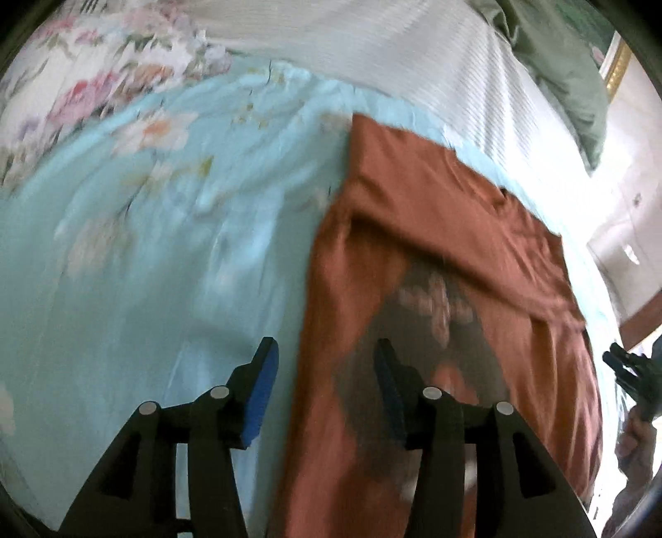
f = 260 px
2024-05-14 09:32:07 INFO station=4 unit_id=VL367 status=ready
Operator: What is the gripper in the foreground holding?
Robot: The gripper in the foreground isn't holding anything; its jaws are open.
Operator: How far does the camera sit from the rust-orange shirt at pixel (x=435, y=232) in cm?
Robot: I'd say 20.7 centimetres.
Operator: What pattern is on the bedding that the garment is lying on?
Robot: It has a printed pattern of pale flowers and thin stems.
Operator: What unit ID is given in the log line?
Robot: VL367
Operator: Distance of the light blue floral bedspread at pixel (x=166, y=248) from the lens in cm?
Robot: Roughly 14.4 centimetres.
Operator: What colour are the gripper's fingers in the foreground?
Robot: Mostly black
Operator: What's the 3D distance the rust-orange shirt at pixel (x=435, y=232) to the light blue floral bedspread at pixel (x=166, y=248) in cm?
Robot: It comes to 21.1 centimetres.
